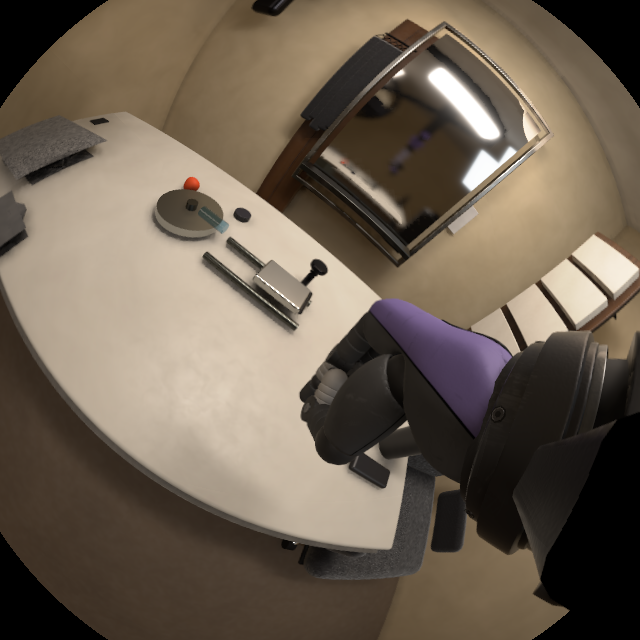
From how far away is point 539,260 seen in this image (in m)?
1.313

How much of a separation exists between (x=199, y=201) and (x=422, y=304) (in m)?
1.964

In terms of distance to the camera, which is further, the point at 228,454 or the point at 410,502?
the point at 410,502

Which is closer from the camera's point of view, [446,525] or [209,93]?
[446,525]

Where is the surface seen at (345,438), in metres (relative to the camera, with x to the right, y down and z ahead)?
(0.010, 0.048, 0.085)

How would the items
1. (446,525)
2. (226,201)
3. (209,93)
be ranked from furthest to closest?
(209,93) > (446,525) > (226,201)

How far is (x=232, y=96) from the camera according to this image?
1.187 meters

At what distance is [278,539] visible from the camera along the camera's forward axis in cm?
77.9

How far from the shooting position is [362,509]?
0.359 m

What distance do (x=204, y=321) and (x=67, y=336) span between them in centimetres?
26.0

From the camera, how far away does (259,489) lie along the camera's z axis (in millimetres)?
288

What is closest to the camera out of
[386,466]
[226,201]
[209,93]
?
[386,466]

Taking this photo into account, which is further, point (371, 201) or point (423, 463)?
point (371, 201)

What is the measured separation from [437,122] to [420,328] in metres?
1.616

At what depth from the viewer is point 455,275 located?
1.713m

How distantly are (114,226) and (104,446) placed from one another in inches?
35.97

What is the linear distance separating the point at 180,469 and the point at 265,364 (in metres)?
0.245

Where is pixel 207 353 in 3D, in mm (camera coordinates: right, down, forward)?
(-193, 58, 363)

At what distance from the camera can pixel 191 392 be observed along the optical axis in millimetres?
312

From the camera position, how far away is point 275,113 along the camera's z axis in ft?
4.151

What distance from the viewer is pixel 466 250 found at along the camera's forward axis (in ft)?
5.087

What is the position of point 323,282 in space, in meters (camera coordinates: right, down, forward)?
(0.010, -0.111, 0.681)

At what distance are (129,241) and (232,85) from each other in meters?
1.980
